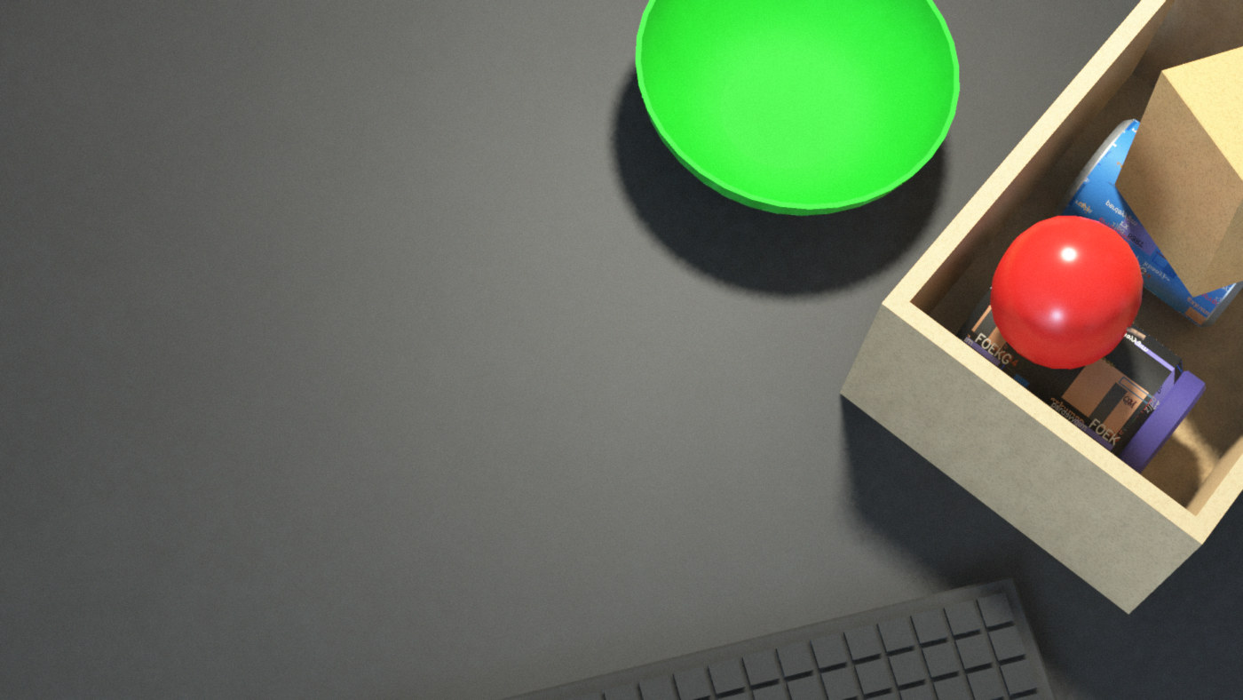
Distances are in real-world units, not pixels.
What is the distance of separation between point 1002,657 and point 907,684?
54 millimetres

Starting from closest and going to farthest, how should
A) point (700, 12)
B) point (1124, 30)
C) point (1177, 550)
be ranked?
point (1177, 550), point (1124, 30), point (700, 12)

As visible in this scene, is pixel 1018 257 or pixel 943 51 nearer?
pixel 1018 257

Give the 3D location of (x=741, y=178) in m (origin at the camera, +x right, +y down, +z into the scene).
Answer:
(0.071, -0.101, 1.241)

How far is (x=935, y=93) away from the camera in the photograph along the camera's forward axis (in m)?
1.239

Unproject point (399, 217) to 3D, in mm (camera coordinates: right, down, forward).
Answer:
(-128, -77, 1221)

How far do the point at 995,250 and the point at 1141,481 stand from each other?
223 mm

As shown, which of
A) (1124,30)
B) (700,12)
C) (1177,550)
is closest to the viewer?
(1177,550)

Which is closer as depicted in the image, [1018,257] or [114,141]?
[1018,257]

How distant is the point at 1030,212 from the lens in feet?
4.116

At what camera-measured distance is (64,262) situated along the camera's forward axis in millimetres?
1191

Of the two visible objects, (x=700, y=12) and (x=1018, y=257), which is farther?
(x=700, y=12)

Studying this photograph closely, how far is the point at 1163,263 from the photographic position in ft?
3.897

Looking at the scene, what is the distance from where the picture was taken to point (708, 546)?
1156mm

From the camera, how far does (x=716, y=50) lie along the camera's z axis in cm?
127.5

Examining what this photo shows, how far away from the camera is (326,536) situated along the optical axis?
1139mm

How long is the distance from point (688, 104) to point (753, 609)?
1.014ft

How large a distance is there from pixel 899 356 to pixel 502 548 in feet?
0.778

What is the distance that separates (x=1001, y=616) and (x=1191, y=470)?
153 mm

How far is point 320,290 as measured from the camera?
119.8 centimetres

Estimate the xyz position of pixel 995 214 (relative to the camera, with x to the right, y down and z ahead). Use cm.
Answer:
(20.7, -7.5, 116.9)

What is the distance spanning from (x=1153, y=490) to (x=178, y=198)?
566mm

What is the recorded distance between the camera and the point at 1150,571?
1.109 m
